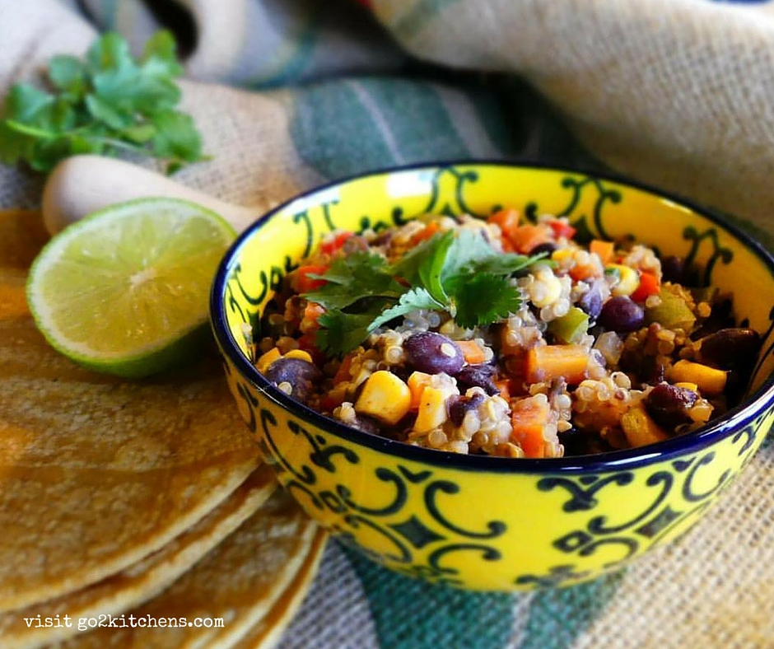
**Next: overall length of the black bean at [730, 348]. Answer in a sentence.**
Taking its longest dimension, the black bean at [730, 348] measures about 0.012 metres.

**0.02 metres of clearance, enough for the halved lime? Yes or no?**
no

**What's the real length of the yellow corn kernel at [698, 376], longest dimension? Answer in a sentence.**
Judging from the image, the yellow corn kernel at [698, 376] is about 0.011 metres long.

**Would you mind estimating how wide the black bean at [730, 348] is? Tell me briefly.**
Width-wise, the black bean at [730, 348] comes in at 0.008 metres.

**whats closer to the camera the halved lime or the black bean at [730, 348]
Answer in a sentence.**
When the halved lime and the black bean at [730, 348] are compared by distance to the camera, the closer is the black bean.

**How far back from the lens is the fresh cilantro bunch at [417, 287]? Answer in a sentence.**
The distance between the lens and the fresh cilantro bunch at [417, 287] is 0.249 metres.

